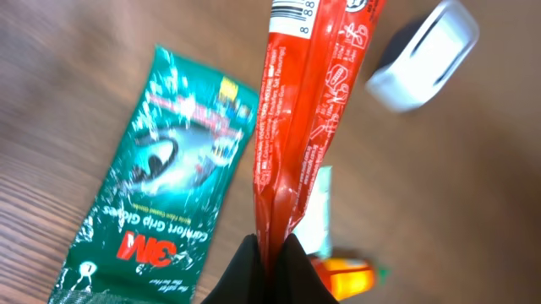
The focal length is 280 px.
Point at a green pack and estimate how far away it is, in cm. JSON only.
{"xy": [133, 263], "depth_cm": 29.6}
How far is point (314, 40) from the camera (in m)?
0.09
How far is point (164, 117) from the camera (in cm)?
30.5
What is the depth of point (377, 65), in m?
0.44
